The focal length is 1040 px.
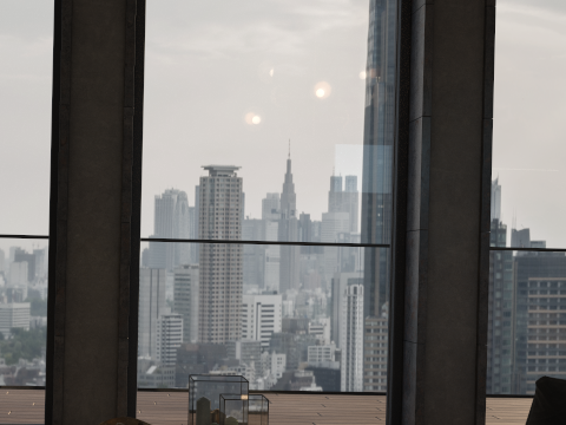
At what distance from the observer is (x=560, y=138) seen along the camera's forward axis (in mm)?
6098

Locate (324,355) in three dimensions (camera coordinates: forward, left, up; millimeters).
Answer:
(5820, -231, -799)

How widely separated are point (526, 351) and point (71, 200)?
8.80 feet

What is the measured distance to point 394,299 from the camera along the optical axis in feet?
19.2

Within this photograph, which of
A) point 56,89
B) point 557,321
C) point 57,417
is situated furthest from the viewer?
point 557,321

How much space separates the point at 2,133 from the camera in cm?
560

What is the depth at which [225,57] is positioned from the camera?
5.82 m

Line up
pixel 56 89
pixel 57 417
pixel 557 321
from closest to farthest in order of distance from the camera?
pixel 57 417 < pixel 56 89 < pixel 557 321

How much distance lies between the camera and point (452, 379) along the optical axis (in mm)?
5649

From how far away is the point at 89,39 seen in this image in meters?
5.43

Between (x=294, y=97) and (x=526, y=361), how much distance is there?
6.48ft

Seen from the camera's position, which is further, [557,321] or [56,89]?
[557,321]

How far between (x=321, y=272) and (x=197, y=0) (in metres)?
1.65

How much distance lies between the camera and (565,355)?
19.8 ft

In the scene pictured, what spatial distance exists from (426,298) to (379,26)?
1.54 metres

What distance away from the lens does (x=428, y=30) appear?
18.7 ft

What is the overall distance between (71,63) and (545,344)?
3052 millimetres

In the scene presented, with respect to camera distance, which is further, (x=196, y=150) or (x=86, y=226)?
(x=196, y=150)

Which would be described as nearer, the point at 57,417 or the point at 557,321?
the point at 57,417

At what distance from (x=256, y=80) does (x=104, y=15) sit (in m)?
0.92

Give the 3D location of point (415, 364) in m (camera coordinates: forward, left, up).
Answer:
(5.60, -0.70, -0.81)

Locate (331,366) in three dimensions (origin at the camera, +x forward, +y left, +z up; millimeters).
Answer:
(5822, -270, -858)

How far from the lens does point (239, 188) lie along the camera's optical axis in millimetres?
5790
